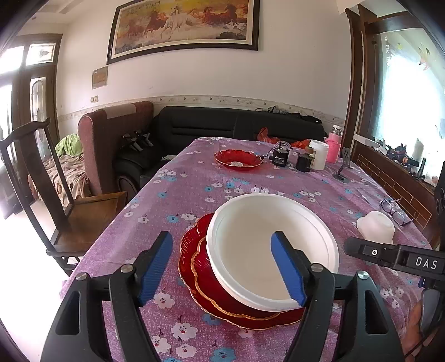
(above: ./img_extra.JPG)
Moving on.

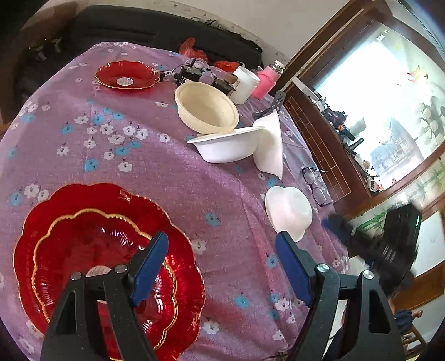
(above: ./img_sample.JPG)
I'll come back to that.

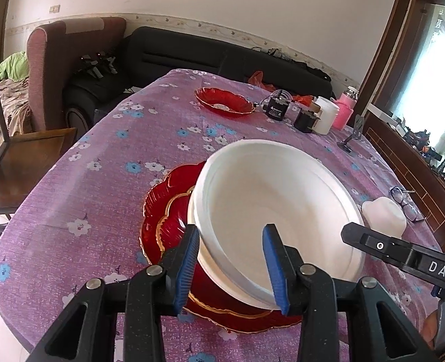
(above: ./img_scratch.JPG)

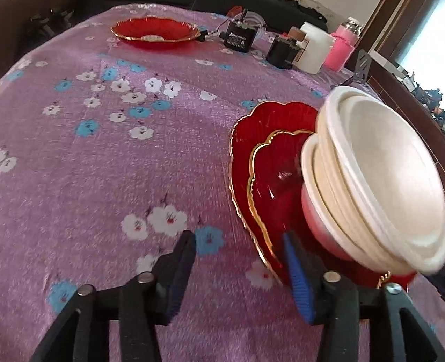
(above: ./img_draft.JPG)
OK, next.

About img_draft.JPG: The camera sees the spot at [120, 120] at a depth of 0.181 m.
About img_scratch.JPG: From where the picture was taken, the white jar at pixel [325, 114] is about 0.576 m away.
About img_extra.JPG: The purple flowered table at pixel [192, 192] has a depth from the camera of 0.399 m.
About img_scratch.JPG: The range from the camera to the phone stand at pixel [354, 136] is 0.563 m.
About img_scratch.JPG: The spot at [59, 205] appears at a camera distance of 0.183 m.
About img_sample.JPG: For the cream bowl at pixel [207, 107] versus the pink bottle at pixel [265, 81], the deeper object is the pink bottle.
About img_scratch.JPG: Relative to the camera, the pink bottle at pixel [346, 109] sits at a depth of 0.667 m.
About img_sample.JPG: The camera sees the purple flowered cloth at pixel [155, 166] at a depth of 0.247 m.
